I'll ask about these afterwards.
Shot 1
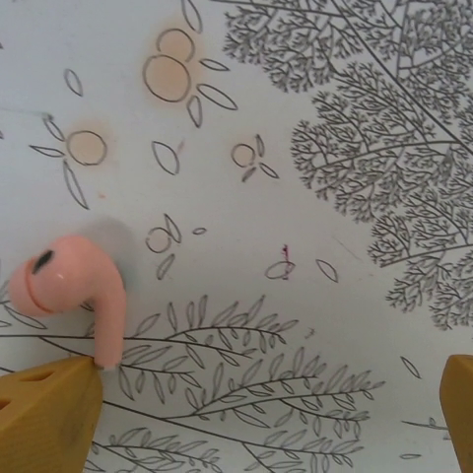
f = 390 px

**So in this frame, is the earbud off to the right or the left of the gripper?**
left

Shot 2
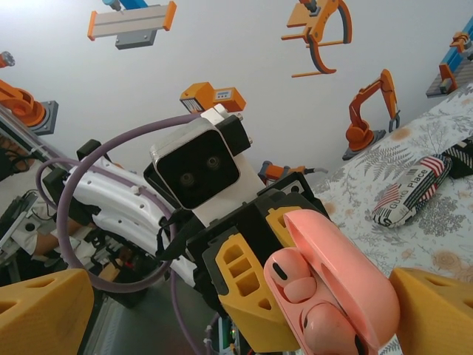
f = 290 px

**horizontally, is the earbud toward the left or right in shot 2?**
right

